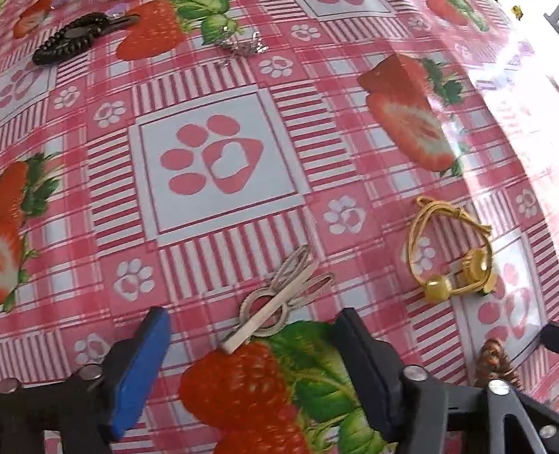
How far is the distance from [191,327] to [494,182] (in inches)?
7.22

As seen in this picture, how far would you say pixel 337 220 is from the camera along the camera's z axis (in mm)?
136

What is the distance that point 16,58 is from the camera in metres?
0.16

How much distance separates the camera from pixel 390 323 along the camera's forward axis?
0.413 ft

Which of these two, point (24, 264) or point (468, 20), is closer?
point (24, 264)

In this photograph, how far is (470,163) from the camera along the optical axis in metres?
0.15

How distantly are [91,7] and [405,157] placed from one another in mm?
270

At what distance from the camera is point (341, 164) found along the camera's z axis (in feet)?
0.47

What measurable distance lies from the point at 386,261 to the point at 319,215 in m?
0.04

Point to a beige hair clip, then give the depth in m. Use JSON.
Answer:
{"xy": [277, 298], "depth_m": 0.123}

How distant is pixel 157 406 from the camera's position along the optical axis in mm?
108

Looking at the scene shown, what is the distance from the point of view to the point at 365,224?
0.14 metres

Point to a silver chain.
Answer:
[242, 42]

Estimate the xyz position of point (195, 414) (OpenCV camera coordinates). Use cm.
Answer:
(-3.4, 8.0, 10.9)

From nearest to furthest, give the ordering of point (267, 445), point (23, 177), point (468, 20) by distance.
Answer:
point (267, 445)
point (23, 177)
point (468, 20)

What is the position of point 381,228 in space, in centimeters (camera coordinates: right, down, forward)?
(4.8, 0.1, 13.7)

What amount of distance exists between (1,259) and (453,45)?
1.117ft

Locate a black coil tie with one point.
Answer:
(69, 40)

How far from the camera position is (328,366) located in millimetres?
119
